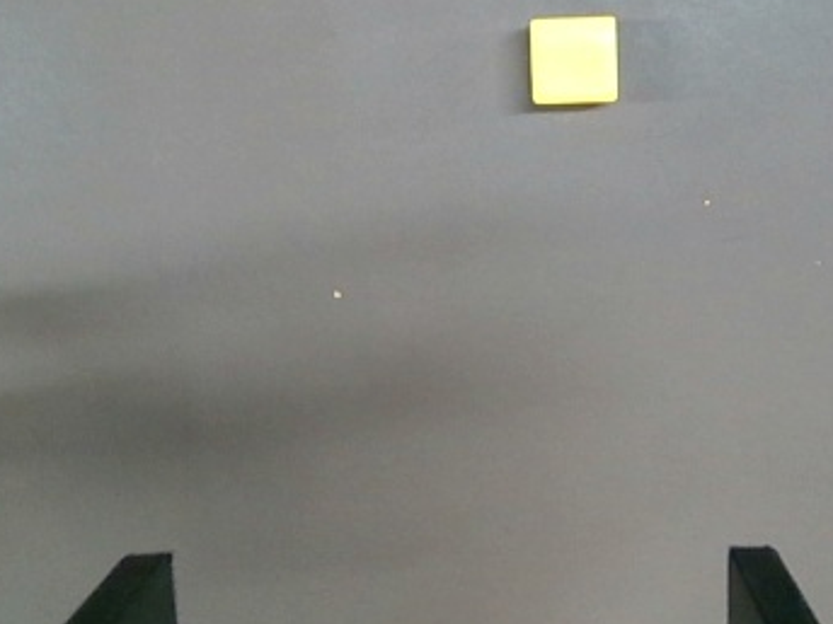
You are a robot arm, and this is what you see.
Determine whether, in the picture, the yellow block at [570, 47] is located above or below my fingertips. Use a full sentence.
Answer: The yellow block at [570, 47] appears above the fingertips in the picture.
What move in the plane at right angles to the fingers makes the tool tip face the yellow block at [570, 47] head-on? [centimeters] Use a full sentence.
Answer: Before approaching the yellow block at [570, 47], the arm must first move 4.7 centimetres to the right and 11.9 centimetres up.
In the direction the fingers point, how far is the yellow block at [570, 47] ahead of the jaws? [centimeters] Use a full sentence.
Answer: Only counting the approach direction, the yellow block at [570, 47] is forward of the fingertip plane by 39.7 centimetres.
